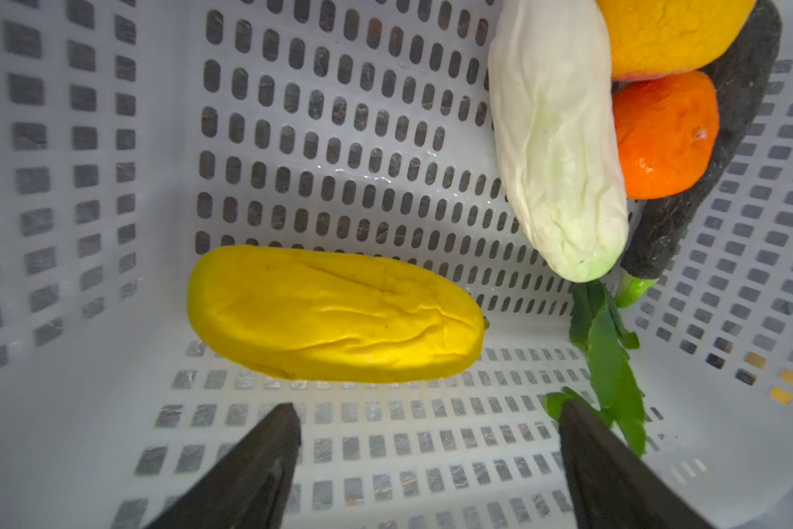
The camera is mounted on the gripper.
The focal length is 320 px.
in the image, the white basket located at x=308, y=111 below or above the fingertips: above
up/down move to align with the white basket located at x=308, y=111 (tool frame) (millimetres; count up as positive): 74
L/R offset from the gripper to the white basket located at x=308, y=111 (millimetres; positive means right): -47
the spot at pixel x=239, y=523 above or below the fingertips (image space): below
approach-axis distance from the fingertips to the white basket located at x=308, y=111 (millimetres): 83
